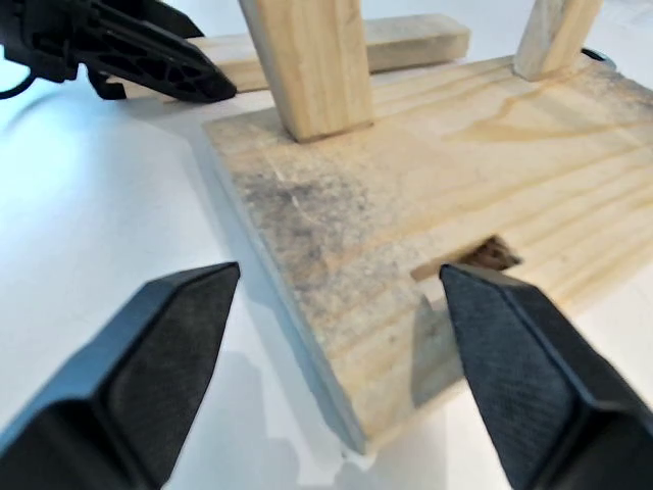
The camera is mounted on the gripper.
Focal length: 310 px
How much extra distance from the camera does the spot at pixel [299, 229] have compared with the spot at pixel [508, 301]? Report lengths in centimeters.
Answer: approximately 4.9 centimeters
How much extra distance from the camera does the spot at pixel [280, 153] have compared with the spot at pixel [438, 350]? Report lengths in centimeters.
Answer: approximately 4.4 centimeters
How much extra distance from the camera does the spot at pixel [198, 49] have compared with the spot at pixel [306, 232]? Report lengths in centimeters.
Answer: approximately 7.7 centimeters
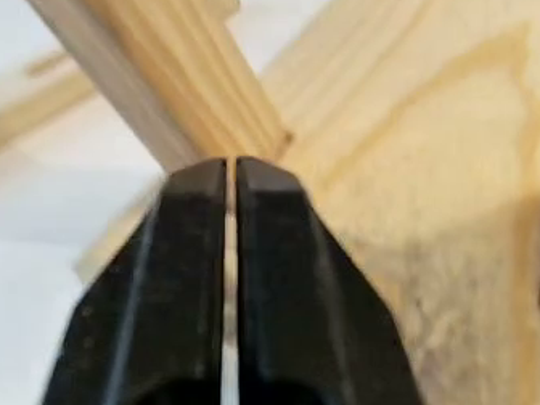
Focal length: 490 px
How much extra distance from the camera does the spot at pixel [286, 158] have compared with the spot at pixel [534, 245]? Report lengths in centimeters.
Answer: approximately 3.6 centimeters
How much extra distance from the camera does the spot at pixel [521, 20] have compared with the spot at pixel [296, 156]? Report lengths in centimeters.
Answer: approximately 2.4 centimeters
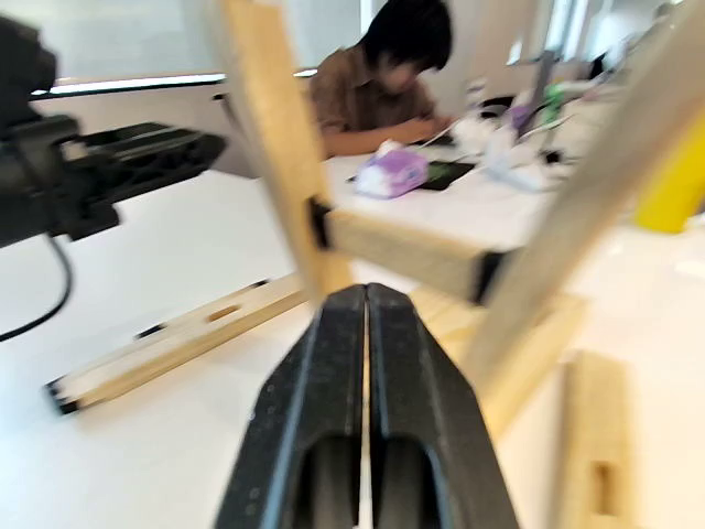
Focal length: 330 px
How much extra distance from the camera does the spot at pixel [497, 192] have compared with the spot at pixel [96, 162]? Report lengths in centimeters.
Answer: approximately 49.0 centimeters
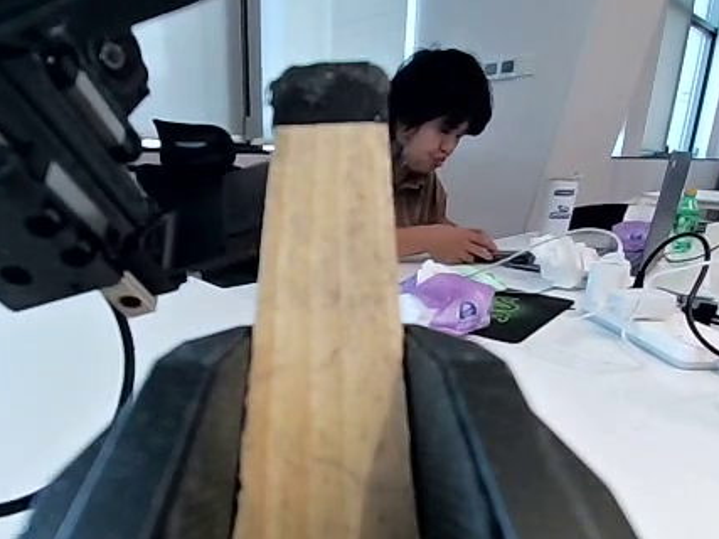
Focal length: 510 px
How much extra distance from the camera does the spot at pixel [558, 320] have compared with the spot at pixel [357, 440]? Report lengths in centimeters.
Answer: approximately 69.0 centimeters
